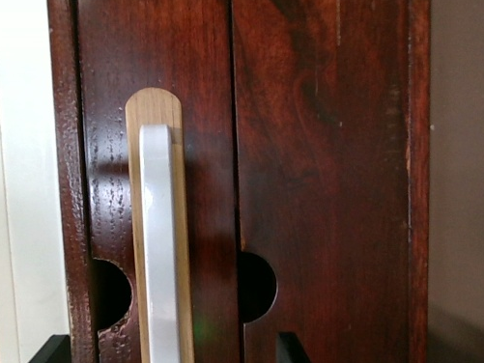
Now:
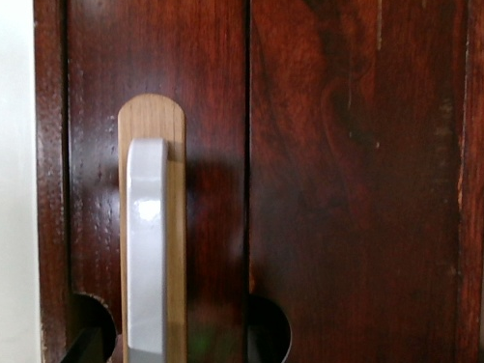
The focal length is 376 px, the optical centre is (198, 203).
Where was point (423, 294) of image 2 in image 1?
[382, 245]
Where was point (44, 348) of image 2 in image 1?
[71, 306]
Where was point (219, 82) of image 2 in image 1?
[209, 76]
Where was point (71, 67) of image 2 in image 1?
[83, 66]
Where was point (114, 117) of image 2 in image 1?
[122, 108]
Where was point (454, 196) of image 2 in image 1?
[403, 164]
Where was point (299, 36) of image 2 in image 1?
[274, 35]
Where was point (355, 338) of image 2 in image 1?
[328, 284]
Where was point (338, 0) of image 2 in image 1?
[304, 5]
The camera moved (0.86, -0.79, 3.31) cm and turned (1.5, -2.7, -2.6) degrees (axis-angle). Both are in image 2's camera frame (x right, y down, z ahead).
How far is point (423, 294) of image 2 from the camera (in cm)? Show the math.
In image 1: (382, 245)
Lens distortion: small
With the camera's turn undone = (382, 245) rotated by (-1.5, 2.7, 2.6) degrees = (403, 265)
Parallax in y = 265 - 294 = -29 px
Pixels from centre = 265 - 203 = 62 px
Depth = (focal length × move down - pixels from centre × move ahead) / parallax = (376 × (-0.79) - 62 × 3.31) / (-29) = (-297.04 - 205.22) / (-29) = -502.26 / (-29) = 17.3 cm
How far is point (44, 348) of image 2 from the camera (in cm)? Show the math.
In image 1: (71, 306)
Lens distortion: small
With the camera's turn undone = (71, 306) rotated by (-1.5, 2.7, 2.6) degrees = (85, 310)
Parallax in x = 85 - 44 = 41 px
Pixels from centre = 85 - 198 = -113 px
Depth = (focal length × move right - pixels from centre × move ahead) / parallax = (376 × 0.86 - (-113) × 3.31) / 41 = (323.36 - (-374.03)) / 41 = 697.39 / 41 = 17.0 cm
